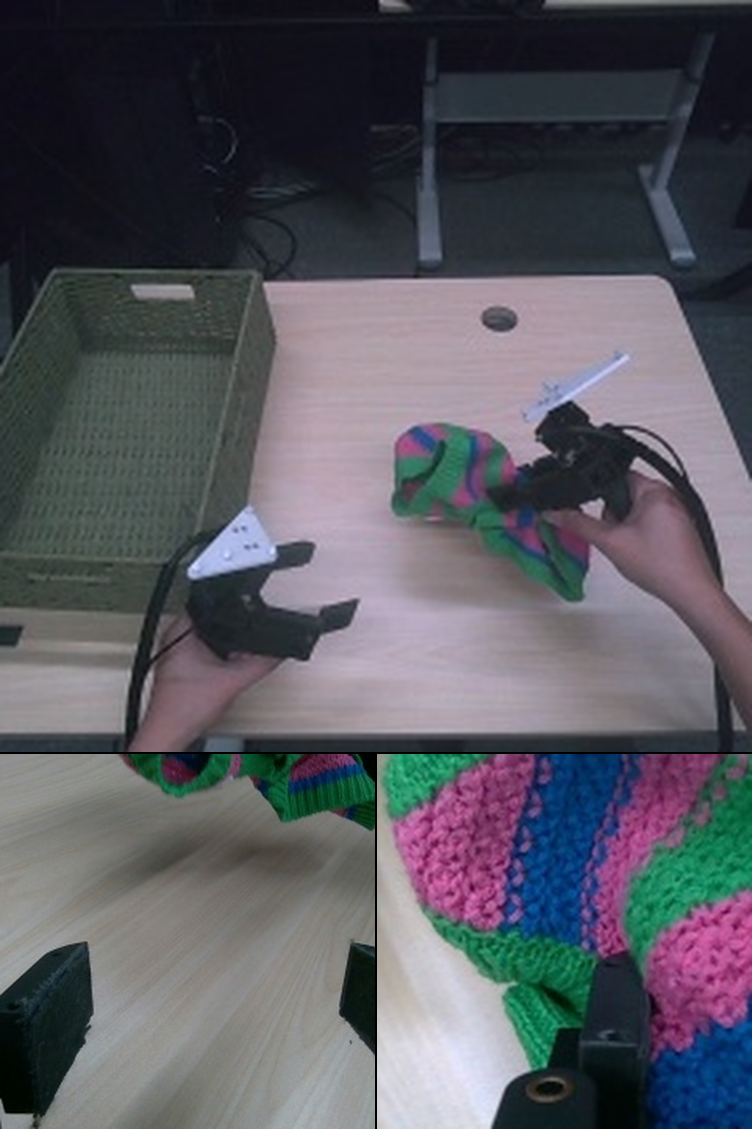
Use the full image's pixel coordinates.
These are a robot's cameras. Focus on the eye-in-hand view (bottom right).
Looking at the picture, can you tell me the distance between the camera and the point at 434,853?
0.100 metres

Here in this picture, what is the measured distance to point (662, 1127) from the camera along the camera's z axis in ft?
0.264

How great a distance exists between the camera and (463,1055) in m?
0.226

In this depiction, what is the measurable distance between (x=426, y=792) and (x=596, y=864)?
29mm

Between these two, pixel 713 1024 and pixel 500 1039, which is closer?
pixel 713 1024

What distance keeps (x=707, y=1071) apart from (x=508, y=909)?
46mm

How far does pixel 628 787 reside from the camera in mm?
85

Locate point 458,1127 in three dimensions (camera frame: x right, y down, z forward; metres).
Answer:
(-0.038, 0.068, 0.215)

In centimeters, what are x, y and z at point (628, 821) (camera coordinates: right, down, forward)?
(1.0, -1.8, 8.8)

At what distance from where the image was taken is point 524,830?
0.095 m

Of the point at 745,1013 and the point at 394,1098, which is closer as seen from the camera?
the point at 745,1013

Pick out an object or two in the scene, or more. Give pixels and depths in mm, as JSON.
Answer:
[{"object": "cloth", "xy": [662, 835], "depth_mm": 84}]

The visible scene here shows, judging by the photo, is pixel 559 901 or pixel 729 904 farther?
pixel 559 901

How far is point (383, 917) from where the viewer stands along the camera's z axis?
26.3cm

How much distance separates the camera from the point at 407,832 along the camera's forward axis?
10.1 centimetres

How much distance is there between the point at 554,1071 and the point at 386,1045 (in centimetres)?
18.1

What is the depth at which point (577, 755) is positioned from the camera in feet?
0.280
